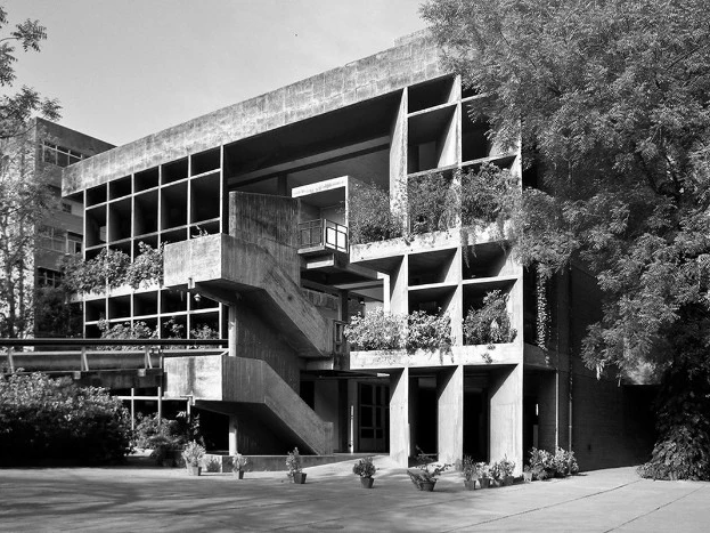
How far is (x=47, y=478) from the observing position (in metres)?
17.4

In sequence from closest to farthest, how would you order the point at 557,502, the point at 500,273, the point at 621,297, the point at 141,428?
the point at 557,502
the point at 621,297
the point at 500,273
the point at 141,428

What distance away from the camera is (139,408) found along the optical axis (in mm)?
32332

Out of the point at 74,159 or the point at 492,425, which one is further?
the point at 74,159

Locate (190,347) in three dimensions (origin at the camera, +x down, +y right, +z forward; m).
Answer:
(2.81, -5.71, 27.85)

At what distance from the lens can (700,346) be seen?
63.0 ft

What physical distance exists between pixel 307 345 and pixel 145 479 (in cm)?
779

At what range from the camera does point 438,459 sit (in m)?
22.2

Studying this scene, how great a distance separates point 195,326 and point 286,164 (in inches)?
282

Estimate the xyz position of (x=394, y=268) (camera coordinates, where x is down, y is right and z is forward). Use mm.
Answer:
(68, 1197, 24084)

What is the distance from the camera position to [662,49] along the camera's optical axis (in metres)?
17.5

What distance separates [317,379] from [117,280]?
9316 mm

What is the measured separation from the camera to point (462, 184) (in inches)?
864

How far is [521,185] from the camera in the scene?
68.9 ft

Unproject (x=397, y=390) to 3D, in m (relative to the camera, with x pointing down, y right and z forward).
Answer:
(3.54, 1.20, 22.88)

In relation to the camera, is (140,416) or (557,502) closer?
(557,502)

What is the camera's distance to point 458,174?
22233 millimetres

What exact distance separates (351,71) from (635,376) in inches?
524

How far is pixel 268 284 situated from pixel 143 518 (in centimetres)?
1181

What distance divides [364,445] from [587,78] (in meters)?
17.5

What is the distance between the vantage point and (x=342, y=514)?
13296 millimetres

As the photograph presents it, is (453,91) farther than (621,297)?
Yes

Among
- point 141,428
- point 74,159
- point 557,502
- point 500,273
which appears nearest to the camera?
point 557,502
